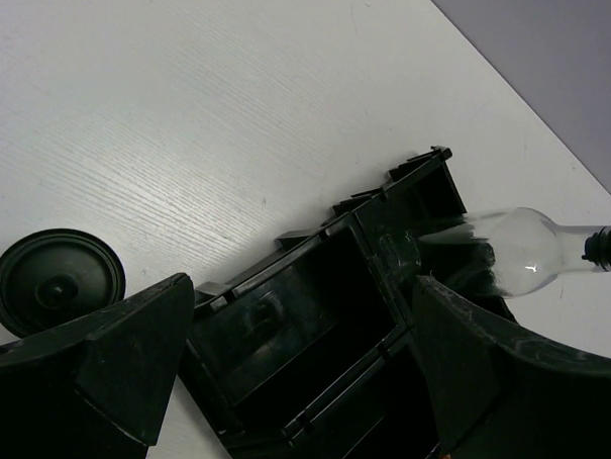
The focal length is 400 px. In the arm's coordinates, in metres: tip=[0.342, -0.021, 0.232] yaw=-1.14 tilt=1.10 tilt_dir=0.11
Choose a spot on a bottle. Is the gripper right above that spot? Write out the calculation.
Bottle: at (506, 253)
Where the gripper would land: (175, 284)
Gap right in the image ≈ 0.170 m
Gap up in the image ≈ 0.020 m
Image right, in the arm's axes = (cos(yaw), sin(yaw)) = (cos(-1.14), sin(-1.14)) = (0.418, -0.909)
Image up, in the arm's axes = (-sin(yaw), cos(yaw)) = (0.909, 0.418)
Move = gap right * image right + gap up * image up = 0.170 * (0.418, -0.909) + 0.020 * (0.909, 0.418) = (0.089, -0.146) m
Target = tip + move = (0.342, -0.021) + (0.089, -0.146) = (0.431, -0.167) m
Distance to move = sqrt(0.089^2 + (-0.146)^2) = 0.171 m
Lined up (within 0.02 m)? 0.171 >= 0.02, so no
